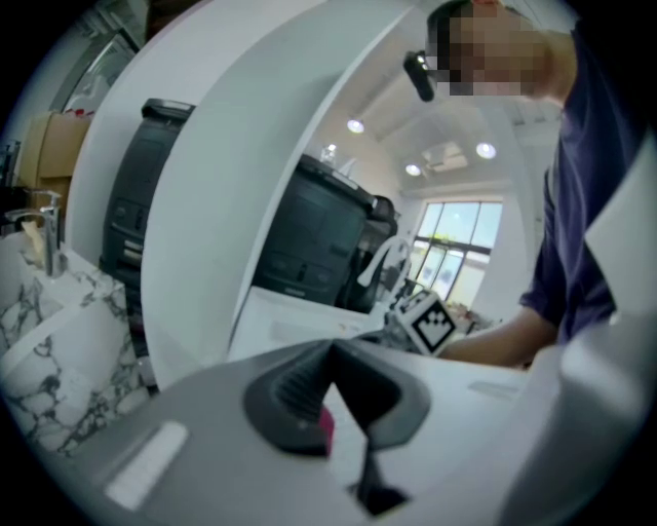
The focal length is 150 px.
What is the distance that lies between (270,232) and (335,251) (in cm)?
31.8

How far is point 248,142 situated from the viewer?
0.199 meters

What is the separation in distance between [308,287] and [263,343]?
459mm

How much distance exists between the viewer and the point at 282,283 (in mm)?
692

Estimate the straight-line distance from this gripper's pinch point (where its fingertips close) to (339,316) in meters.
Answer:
0.470

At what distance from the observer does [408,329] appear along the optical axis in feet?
0.550

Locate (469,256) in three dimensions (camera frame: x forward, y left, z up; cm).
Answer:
(391.2, -442.0, 26.1)

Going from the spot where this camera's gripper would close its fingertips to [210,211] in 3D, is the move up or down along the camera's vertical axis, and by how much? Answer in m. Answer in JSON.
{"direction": "up", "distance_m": 0.142}

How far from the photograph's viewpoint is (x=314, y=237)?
2.286ft

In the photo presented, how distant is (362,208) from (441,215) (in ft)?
20.563

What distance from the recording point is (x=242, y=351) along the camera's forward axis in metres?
0.235

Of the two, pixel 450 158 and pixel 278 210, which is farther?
pixel 450 158

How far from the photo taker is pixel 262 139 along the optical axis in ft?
0.671

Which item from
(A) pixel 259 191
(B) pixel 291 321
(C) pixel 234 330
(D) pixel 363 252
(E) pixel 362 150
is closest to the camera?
(A) pixel 259 191

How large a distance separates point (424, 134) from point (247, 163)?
602.5 cm

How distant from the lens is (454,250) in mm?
4423

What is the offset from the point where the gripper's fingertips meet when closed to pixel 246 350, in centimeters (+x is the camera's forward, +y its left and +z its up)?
(13.5, 16.3, -10.7)

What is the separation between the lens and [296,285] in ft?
2.365

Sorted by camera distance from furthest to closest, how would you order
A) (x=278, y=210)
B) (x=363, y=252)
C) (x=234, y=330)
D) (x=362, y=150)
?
(x=362, y=150) → (x=363, y=252) → (x=278, y=210) → (x=234, y=330)

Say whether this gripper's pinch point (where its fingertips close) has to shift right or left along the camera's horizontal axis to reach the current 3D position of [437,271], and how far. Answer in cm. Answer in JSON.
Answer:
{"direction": "right", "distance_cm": 377.9}

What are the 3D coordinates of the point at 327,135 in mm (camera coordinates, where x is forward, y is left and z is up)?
(4626, 79, 4695)

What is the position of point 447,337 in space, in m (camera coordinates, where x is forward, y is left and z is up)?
(0.158, -0.149, -0.093)

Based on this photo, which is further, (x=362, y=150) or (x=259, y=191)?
(x=362, y=150)

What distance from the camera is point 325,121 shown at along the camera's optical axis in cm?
433.1

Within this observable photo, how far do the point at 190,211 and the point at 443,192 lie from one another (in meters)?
7.098

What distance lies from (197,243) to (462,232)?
6.315 metres

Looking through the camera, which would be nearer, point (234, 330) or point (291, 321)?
point (234, 330)
